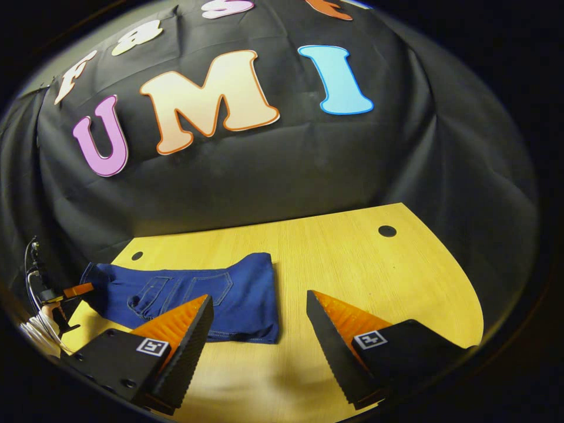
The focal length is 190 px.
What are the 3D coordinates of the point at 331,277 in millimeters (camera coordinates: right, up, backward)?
(120, -174, -414)

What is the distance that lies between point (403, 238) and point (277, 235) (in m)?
0.40

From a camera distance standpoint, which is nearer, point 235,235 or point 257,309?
point 257,309

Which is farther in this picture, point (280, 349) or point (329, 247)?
point (329, 247)

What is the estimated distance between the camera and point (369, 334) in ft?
0.24

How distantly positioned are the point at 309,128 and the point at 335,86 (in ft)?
0.61

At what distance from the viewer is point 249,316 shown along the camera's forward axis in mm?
291

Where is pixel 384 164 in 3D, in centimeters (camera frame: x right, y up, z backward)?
(36.5, 18.7, -57.9)

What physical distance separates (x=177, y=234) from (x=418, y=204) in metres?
1.05

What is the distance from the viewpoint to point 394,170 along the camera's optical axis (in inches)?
23.54

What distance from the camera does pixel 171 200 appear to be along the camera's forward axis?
589 mm

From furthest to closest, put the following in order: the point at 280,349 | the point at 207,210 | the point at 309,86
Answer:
the point at 207,210
the point at 309,86
the point at 280,349

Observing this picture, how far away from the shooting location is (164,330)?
0.08 m

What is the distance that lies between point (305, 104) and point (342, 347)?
1.933 ft

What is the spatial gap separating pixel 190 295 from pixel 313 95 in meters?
0.69

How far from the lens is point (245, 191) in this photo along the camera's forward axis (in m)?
0.60

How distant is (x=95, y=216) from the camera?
55.6cm

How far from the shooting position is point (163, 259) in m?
0.56

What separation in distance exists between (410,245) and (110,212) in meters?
1.12

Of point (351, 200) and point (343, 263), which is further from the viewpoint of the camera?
point (351, 200)

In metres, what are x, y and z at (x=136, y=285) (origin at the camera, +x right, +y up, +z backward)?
(-0.411, -0.242, -0.382)

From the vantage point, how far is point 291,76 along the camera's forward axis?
42.5cm

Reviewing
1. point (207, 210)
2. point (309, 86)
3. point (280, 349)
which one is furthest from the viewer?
point (207, 210)
